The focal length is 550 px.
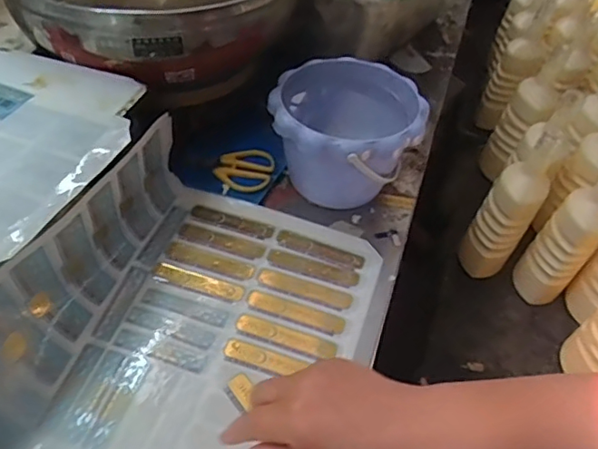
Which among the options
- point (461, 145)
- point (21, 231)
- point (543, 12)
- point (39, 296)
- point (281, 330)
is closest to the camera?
point (21, 231)

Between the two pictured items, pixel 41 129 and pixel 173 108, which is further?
pixel 173 108

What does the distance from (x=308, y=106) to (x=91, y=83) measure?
28.2 cm

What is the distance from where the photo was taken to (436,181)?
140.7 cm

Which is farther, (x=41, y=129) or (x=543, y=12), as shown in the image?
(x=543, y=12)

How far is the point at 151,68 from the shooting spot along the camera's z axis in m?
0.533

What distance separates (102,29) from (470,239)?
0.618m

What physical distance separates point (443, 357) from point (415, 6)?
1.627 feet

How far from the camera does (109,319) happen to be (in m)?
0.500

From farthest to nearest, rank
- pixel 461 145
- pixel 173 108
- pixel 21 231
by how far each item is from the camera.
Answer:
1. pixel 461 145
2. pixel 173 108
3. pixel 21 231

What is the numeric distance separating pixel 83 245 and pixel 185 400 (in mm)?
164

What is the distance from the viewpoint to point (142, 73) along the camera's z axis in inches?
21.03

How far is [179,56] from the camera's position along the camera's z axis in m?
0.527

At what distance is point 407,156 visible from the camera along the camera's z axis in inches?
26.86

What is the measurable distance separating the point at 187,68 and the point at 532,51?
774 mm

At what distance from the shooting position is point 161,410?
0.439 meters

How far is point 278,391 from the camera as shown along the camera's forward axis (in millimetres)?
359

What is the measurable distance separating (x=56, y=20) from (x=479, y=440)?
0.495 meters

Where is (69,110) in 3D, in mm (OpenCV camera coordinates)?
(-205, -102, 488)

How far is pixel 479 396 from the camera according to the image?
368 millimetres

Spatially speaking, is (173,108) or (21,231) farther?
(173,108)

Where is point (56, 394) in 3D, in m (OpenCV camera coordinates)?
(-0.197, 0.138, 0.434)

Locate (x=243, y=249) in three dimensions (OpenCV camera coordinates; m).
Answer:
(-0.057, 0.026, 0.565)
